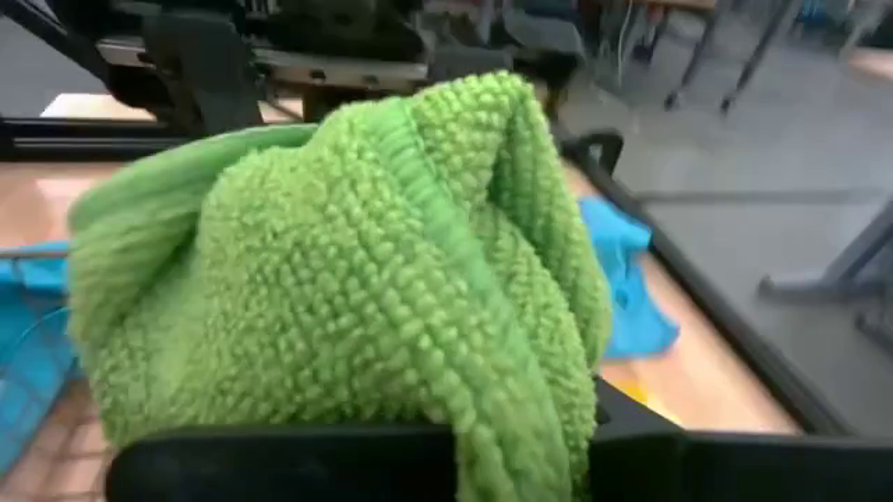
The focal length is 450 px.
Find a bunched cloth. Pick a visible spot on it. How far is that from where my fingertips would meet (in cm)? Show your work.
Where the fingertips would meet: at (493, 330), depth ≈ 10.9 cm
Bunched cloth: at (348, 264), depth ≈ 6.2 cm
Ahead = object depth - fingertip depth = 6.2 - 10.9 = -4.7 cm
Right of the fingertips ≈ -2.4 cm
Down from the fingertips ≈ -1.7 cm
Straight-line distance = sqrt(ahead^2 + right^2 + down^2) = sqrt((-4.7)^2 + (-2.4)^2 + (-1.7)^2) = 5.5 cm
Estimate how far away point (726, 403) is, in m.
0.389
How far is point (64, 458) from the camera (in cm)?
28.6
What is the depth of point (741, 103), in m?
3.676
